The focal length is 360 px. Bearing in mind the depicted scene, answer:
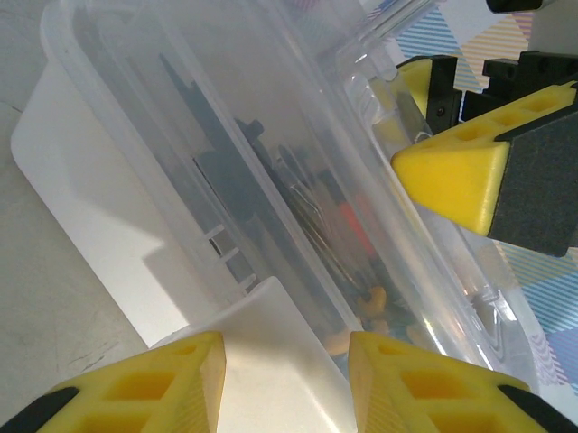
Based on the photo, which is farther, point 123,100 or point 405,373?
point 123,100

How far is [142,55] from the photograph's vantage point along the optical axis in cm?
11.2

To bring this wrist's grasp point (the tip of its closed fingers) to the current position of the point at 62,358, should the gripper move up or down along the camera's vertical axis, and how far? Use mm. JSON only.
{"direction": "down", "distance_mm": 18}

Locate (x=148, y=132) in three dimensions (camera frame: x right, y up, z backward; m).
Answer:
(-0.042, 0.027, -0.110)

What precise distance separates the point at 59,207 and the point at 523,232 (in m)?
0.179

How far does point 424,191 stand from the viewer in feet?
0.430

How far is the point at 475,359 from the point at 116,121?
0.439ft

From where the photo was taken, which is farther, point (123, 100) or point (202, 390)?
point (123, 100)

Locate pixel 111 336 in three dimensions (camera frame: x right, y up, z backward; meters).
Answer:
(-0.073, -0.051, -0.150)

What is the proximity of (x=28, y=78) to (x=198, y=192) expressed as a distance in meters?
0.125

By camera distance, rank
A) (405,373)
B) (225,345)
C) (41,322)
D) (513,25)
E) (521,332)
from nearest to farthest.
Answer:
(405,373) → (225,345) → (41,322) → (521,332) → (513,25)

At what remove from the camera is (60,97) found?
122 millimetres

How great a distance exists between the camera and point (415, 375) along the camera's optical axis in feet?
0.229

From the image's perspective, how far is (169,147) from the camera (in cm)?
11.1

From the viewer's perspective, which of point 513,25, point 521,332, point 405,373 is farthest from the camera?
point 513,25

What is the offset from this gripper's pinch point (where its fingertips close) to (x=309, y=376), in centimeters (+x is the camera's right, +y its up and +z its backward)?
(0.6, -0.9, -0.6)

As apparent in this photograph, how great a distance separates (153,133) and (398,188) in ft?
0.257

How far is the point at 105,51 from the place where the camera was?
0.358ft

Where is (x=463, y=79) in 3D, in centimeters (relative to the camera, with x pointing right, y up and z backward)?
(33.2, 25.5, -64.8)

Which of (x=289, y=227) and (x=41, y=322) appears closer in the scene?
(x=289, y=227)

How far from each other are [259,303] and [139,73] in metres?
0.081

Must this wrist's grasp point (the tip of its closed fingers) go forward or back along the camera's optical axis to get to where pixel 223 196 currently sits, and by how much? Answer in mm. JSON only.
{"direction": "forward", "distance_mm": 20}

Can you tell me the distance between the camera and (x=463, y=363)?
7.1cm

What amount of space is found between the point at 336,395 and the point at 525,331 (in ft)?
0.394

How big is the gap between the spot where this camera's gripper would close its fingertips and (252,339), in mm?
11

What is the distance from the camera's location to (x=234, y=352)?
0.099 metres

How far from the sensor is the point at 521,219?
0.121 m
